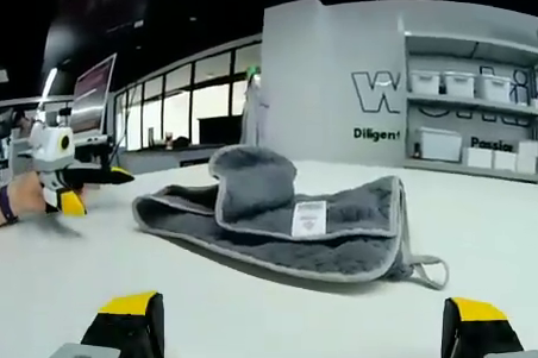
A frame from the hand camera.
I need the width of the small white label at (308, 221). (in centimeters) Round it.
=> roughly 3 cm
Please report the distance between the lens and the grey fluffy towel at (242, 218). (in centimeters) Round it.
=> The depth is 25 cm.
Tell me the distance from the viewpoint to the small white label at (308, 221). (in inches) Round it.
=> Roughly 9 in.
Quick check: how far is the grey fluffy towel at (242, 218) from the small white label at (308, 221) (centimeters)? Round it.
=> My estimate is 7 cm.
